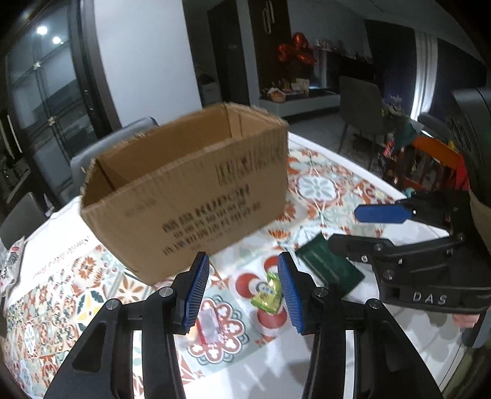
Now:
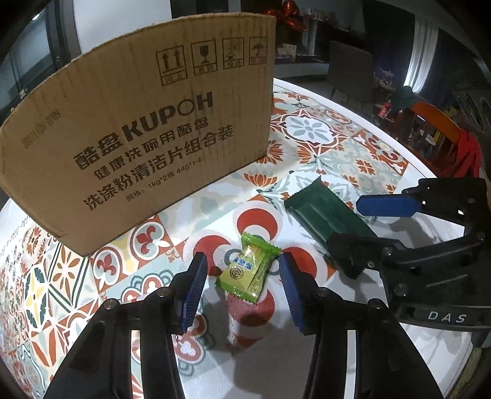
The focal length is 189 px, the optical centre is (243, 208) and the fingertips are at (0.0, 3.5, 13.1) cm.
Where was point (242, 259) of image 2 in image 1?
[267, 288]
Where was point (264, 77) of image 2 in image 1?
[281, 169]
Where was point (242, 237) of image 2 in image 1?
[267, 274]
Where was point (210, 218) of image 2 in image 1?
[245, 261]
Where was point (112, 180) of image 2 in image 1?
[184, 238]
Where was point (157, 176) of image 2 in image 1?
[212, 235]
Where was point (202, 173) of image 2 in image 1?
[240, 231]
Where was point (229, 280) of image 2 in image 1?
[259, 301]
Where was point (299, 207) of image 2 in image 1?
[304, 253]
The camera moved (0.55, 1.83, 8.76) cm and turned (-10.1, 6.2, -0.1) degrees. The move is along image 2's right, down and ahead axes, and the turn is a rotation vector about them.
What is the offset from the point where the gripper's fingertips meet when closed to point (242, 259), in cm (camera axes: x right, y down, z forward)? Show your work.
Same point in image 1: (267, 288)
Lens distortion: small
Without the rotation = (267, 288) rotated by (10.1, -6.2, 0.1) degrees = (246, 251)
Disparity in y = 251 - 259 = -8 px, too small to triangulate
Estimated depth ≈ 13.0 cm
Right of the camera = (x - centre x) * depth / focal length = (242 - 243) * 13.0 / 189 = -0.1 cm
Down from the camera = (y - centre y) * depth / focal length = (259 - 208) * 13.0 / 189 = 3.5 cm
Offset = (right, down, depth) - fingertips = (-0.1, 3.5, 13.0) - (0.0, 3.5, 13.1) = (-0.1, 0.0, -0.1) cm
Between the fingers? yes
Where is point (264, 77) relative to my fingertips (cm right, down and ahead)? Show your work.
Same point in image 1: (281, 169)
Lens distortion: too large to triangulate
Estimated depth ≈ 12.4 cm
Right of the camera ≈ 1.7 cm
Down from the camera ≈ -10.5 cm
Offset = (right, down, depth) - fingertips = (1.7, -10.5, 12.4) - (0.0, 3.5, 13.1) = (1.7, -14.0, -0.7) cm
Between the fingers? no
